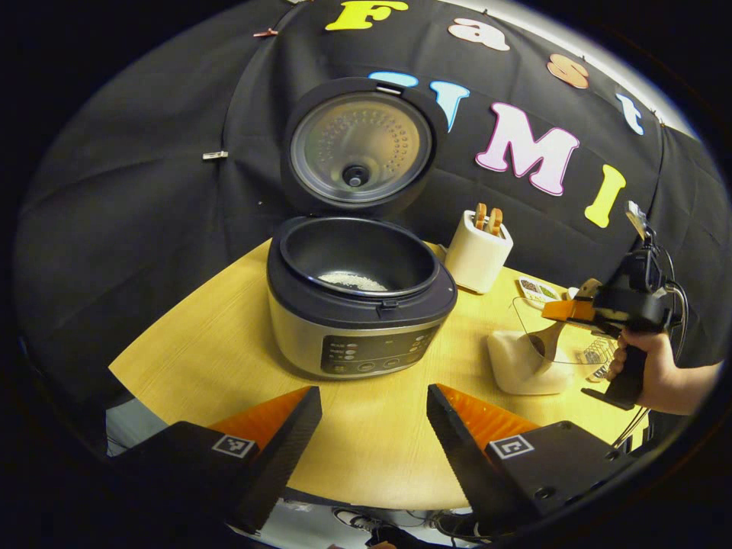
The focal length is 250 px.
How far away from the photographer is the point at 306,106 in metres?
0.231

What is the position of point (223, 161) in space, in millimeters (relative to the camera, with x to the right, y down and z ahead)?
(-538, -484, 706)

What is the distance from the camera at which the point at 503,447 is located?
5.8cm

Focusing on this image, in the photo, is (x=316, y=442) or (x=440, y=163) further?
(x=440, y=163)

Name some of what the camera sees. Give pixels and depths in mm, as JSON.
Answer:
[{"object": "rice cooker", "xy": [359, 306], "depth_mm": 227}]

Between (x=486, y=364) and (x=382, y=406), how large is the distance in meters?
0.205

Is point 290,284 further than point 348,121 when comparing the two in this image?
No

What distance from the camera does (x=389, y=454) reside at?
0.683 feet

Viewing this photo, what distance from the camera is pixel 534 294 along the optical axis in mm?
582

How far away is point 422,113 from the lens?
25.4cm

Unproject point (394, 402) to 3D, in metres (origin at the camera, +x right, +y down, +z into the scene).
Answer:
(0.037, 0.191, 0.279)

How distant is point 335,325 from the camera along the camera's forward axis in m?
0.209

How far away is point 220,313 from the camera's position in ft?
1.180

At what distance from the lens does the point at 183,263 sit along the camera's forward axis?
0.716 m

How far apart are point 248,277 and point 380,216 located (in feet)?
0.976

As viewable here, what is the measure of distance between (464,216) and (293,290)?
502mm

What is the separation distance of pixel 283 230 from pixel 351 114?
21.1cm

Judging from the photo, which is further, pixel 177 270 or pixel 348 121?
pixel 177 270
